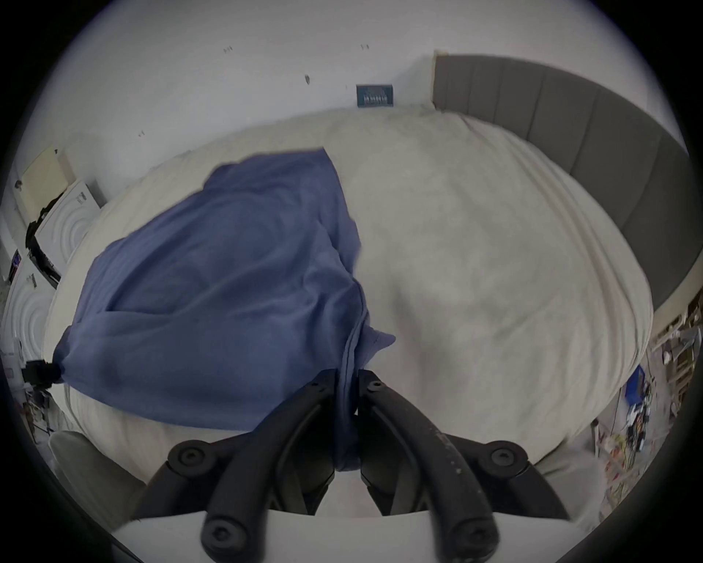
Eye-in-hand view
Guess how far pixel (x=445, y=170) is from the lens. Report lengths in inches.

Around 10.9 inches

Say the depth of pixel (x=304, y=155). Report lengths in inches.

Around 12.0 inches

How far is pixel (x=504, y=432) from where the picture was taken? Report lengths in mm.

Around 99 millimeters

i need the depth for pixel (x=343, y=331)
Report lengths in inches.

Around 5.9 inches

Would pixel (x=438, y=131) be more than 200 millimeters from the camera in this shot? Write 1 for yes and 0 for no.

1

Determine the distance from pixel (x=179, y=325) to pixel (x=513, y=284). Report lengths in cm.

Around 33.5 centimeters

